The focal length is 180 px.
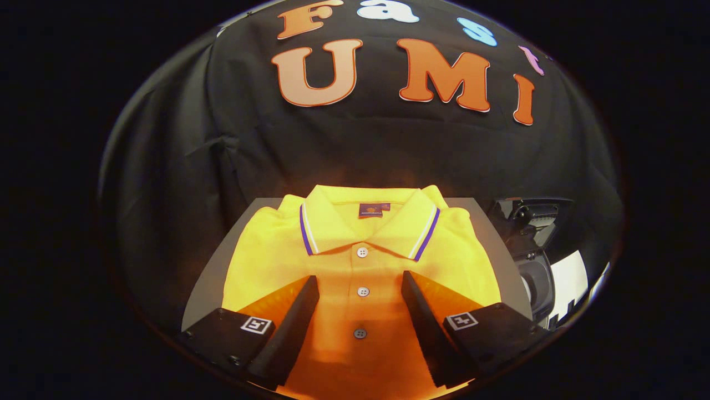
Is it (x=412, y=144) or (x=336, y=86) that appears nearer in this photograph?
(x=336, y=86)

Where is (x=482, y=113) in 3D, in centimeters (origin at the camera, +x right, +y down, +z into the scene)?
(49.7, -41.5, 49.8)

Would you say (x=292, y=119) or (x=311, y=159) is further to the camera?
(x=311, y=159)

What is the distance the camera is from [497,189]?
28.48 inches

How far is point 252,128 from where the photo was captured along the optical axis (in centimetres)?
58.5

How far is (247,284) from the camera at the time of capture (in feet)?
0.479

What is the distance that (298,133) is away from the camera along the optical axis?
2.013 ft

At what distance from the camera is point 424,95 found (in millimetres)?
492

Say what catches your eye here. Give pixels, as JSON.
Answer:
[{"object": "washing machine", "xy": [535, 249]}, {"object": "grey table", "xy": [208, 278]}, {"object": "folded yellow polo shirt", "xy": [361, 260]}]

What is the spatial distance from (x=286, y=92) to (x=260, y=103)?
0.124m

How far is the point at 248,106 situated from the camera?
20.35 inches

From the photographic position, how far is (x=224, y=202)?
64.5 centimetres

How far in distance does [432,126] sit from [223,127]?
2.821 ft

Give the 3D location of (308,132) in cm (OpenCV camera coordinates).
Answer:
(-19.7, -30.6, 61.1)

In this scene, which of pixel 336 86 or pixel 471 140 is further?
pixel 471 140

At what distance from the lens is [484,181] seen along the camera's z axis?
2.298ft

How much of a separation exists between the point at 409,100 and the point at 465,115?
0.234m

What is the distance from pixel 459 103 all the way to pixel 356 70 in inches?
15.63
